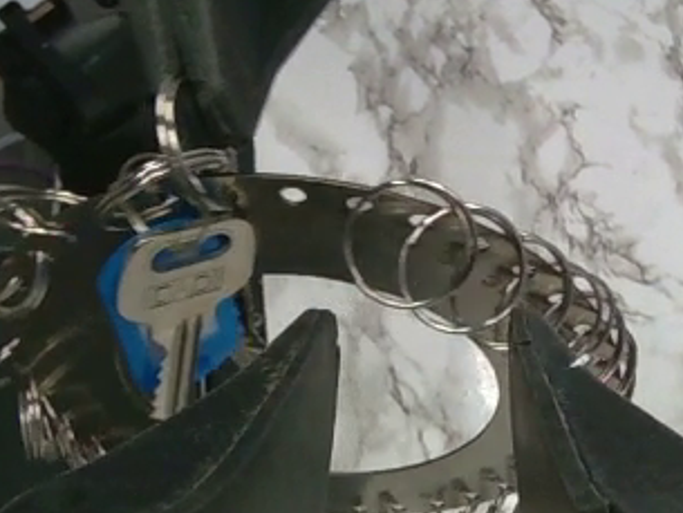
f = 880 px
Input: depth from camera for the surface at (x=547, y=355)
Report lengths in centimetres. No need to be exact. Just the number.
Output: 12
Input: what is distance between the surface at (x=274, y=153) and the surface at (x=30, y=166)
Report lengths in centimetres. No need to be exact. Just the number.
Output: 16
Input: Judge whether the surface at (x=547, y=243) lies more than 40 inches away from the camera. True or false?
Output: false
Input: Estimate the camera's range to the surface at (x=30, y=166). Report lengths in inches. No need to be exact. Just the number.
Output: 24
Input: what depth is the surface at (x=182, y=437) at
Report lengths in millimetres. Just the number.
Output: 95
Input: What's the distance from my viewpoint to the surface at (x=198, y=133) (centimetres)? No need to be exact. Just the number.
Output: 15
